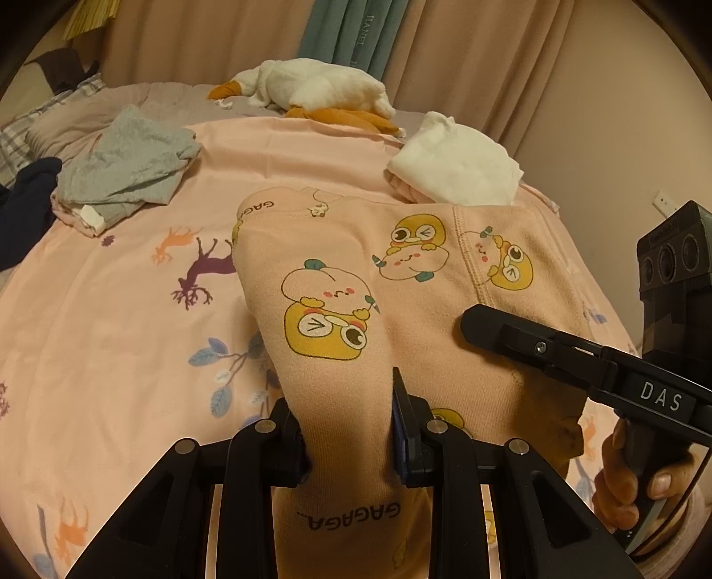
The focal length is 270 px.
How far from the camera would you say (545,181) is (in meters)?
1.071

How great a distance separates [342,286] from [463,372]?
0.215 ft

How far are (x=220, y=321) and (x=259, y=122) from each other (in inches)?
16.53

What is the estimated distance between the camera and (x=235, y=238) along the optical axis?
13.4 cm

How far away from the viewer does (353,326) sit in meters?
0.100

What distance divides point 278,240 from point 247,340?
0.145 meters

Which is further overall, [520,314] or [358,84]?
[358,84]

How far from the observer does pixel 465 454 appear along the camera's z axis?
0.063m

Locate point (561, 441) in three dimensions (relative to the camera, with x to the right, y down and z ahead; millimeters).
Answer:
(95, 63, 87)

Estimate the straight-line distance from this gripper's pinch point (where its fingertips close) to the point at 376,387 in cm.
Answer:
4.2

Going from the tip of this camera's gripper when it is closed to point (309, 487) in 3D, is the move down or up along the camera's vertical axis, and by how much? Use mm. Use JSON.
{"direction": "down", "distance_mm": 22}

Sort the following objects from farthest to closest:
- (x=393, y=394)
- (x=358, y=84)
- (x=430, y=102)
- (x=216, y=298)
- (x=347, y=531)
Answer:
(x=430, y=102) > (x=358, y=84) > (x=216, y=298) > (x=393, y=394) > (x=347, y=531)

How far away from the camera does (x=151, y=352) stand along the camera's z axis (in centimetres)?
19.9

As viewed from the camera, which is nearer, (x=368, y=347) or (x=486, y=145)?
(x=368, y=347)

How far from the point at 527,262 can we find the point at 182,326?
0.926ft

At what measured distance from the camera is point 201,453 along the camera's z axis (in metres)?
0.065

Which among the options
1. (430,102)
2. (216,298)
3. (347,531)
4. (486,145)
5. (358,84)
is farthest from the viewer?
(430,102)

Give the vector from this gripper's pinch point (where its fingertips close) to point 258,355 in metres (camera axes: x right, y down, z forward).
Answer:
(-0.086, 0.011, 0.102)

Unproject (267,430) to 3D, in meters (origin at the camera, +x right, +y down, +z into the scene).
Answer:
(-0.026, 0.038, 0.073)

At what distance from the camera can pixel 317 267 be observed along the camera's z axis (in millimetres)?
116

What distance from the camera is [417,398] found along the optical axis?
9.4 cm

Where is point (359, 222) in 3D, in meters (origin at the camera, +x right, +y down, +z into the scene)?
(0.003, -0.048, 0.154)

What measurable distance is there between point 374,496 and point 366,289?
0.083 meters

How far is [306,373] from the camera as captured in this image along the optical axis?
0.084 metres

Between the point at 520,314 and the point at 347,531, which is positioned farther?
the point at 520,314

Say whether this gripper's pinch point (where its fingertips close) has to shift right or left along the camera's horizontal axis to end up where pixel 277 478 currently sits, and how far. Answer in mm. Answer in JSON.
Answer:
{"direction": "left", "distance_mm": 22}

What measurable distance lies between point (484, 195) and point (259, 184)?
422mm
